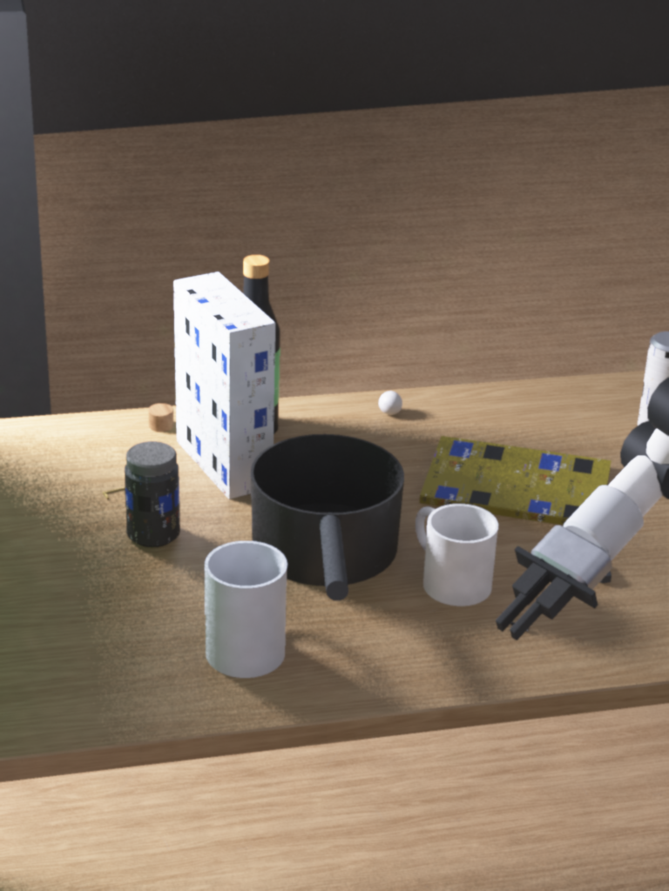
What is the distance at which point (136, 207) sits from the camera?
15.298 ft

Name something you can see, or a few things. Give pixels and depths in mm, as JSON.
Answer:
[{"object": "jar", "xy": [152, 494], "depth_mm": 1789}, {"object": "cylinder", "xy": [161, 418], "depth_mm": 2041}]

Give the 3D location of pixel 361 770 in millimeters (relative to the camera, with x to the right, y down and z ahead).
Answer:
(43, 531, 2660)

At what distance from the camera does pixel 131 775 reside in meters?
2.631

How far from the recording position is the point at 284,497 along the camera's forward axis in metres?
1.892

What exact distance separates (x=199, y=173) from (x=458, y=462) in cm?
308.3

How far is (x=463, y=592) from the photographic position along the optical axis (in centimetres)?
174.7

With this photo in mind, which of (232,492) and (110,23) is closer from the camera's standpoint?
(232,492)

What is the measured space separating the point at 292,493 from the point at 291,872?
815 millimetres

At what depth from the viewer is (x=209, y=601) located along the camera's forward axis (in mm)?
1615

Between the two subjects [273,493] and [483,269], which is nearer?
[273,493]

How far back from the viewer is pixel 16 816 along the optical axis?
100.11 inches

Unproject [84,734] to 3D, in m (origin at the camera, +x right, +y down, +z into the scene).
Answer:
(-0.238, 0.277, 1.557)

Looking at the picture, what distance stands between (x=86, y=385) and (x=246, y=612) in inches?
87.50

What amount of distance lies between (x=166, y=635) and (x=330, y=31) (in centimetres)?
390.7

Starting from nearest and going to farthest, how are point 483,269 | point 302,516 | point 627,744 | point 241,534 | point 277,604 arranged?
point 277,604, point 302,516, point 241,534, point 627,744, point 483,269

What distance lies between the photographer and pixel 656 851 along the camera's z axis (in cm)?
252.4

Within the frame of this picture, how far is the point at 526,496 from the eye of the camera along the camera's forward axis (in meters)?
1.930
